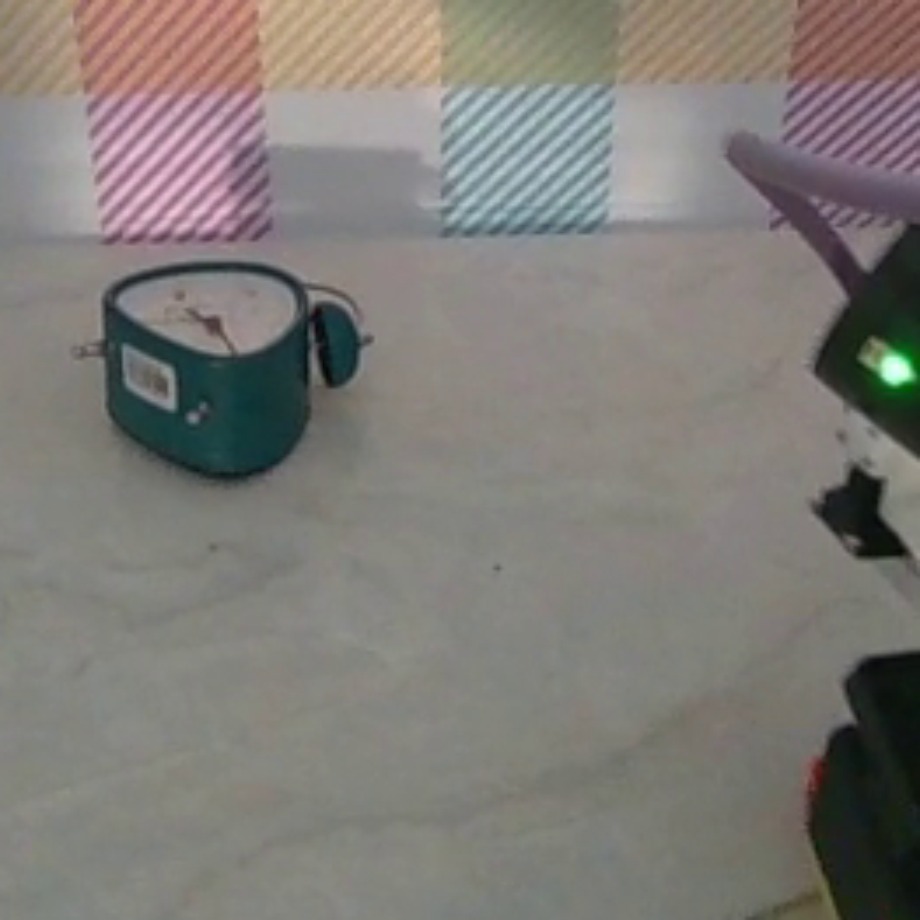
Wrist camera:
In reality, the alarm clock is 4 inches wide.
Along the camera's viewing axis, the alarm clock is 21 inches out.
